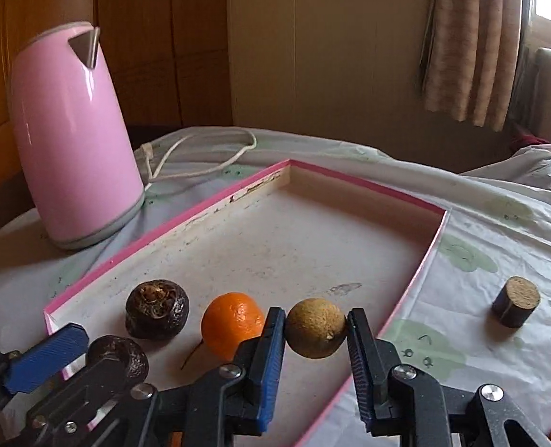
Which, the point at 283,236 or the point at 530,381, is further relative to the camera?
the point at 283,236

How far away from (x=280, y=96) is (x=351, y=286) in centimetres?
139.0

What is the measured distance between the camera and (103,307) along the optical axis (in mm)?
204

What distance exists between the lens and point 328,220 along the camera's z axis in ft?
0.911

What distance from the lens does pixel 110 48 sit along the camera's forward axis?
86.6 centimetres

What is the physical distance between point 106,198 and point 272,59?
1331 mm

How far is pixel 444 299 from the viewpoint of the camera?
0.637 ft

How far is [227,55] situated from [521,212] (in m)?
1.611

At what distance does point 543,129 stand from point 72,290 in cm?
114.1

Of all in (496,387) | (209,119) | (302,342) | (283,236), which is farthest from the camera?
(209,119)

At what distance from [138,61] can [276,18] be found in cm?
68.3

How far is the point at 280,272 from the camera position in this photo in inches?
8.87

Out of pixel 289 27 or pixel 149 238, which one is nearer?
pixel 149 238

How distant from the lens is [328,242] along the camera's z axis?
25.0cm

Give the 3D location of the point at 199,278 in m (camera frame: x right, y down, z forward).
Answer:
(-0.061, 0.043, 0.226)

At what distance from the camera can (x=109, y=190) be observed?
0.279 meters

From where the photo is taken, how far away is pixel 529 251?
22.6 centimetres

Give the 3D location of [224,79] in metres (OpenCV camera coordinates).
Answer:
(-0.306, -0.808, 1.494)

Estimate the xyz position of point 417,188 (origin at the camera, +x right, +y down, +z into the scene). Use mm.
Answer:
(170, -44, 322)

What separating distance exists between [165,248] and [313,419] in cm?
18.3

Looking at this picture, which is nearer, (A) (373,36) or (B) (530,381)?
(B) (530,381)

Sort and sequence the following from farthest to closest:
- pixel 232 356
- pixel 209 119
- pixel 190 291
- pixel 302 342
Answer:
pixel 209 119 > pixel 190 291 > pixel 232 356 > pixel 302 342

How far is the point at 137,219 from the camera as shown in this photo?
1.028ft
